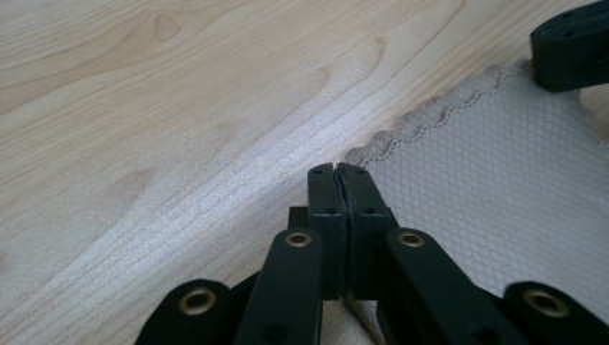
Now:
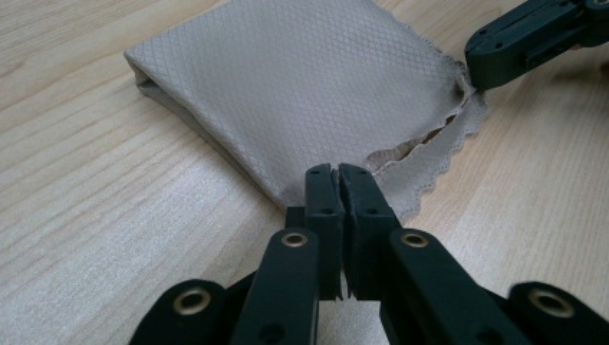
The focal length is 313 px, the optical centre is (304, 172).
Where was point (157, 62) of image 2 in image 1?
out of view
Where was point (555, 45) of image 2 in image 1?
out of view
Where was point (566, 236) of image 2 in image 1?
out of view
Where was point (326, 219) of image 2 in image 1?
on the gripper
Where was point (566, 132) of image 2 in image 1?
out of view
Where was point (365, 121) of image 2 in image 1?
out of view
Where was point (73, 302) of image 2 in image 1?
out of view
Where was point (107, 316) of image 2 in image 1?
out of view
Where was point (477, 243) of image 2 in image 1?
out of view
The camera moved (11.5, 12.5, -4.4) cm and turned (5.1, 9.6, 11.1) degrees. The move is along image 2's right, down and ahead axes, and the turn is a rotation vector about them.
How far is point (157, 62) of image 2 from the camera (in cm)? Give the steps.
In image 1: out of view, so can't triangulate
Estimated depth ≈ 10.7 cm
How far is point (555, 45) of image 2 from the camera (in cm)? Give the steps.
In image 1: out of view, so can't triangulate
Estimated depth ≈ 12.7 cm
